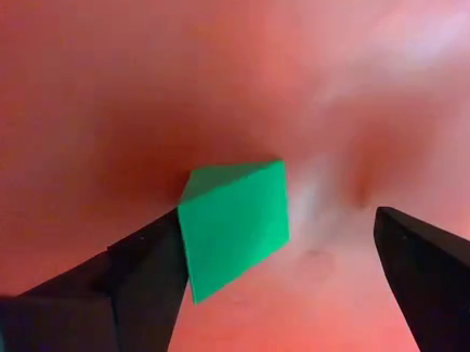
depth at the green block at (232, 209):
10 centimeters
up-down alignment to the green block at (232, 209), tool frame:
Up 1 centimeter
